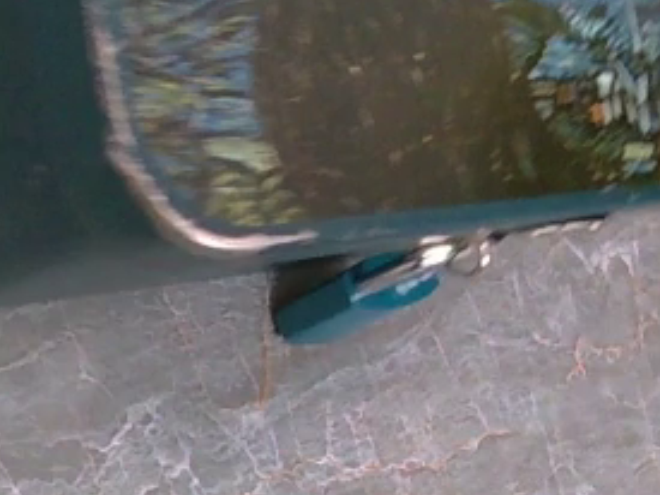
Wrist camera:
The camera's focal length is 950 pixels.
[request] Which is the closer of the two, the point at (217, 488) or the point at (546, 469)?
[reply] The point at (217, 488).
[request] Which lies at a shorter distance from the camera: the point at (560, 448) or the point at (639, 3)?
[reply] The point at (639, 3).
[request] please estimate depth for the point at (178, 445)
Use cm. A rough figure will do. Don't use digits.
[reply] Eighteen centimetres.
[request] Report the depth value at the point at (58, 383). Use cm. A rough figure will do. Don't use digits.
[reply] Sixteen centimetres.
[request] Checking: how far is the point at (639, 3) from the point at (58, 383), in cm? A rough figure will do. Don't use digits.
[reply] Twelve centimetres.
